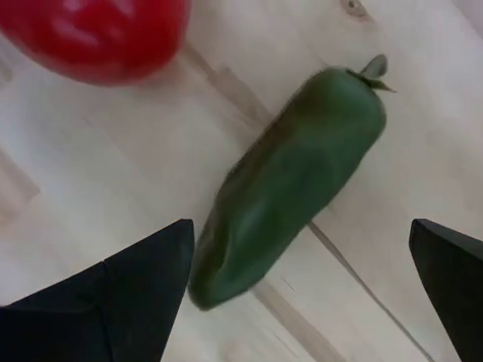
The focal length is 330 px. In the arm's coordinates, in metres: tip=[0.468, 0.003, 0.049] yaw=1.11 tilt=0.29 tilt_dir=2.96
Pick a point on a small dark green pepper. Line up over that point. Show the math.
Small dark green pepper: at (286, 183)
Where the gripper would land: (309, 223)
Offset right in the picture ≈ -0.008 m
Offset up in the picture ≈ 0.017 m
Picture right, in the arm's axes = (cos(yaw), sin(yaw)) = (cos(1.11), sin(1.11)) = (0.445, 0.896)
Picture up, in the arm's axes = (-sin(yaw), cos(yaw)) = (-0.896, 0.445)
Move = offset right * picture right + offset up * picture up = -0.008 * (0.445, 0.896) + 0.017 * (-0.896, 0.445) = (-0.019, 0.000) m
New position = tip + move = (0.468, 0.003) + (-0.019, 0.000) = (0.449, 0.003) m
Length of the move = sqrt((-0.019)^2 + 0.000^2) = 0.019 m
Already lined up (within 0.02 m)? 0.019 < 0.02, so yes
